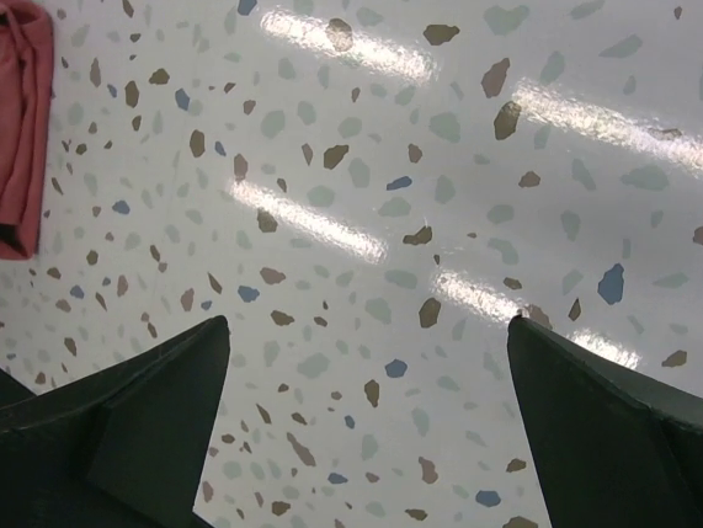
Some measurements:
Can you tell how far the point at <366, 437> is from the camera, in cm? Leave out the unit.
33.2
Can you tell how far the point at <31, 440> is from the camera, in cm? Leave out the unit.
6.5
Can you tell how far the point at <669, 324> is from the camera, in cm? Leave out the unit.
23.8
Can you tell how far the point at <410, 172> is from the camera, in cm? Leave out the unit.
28.5
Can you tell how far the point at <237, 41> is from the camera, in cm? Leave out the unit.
32.0
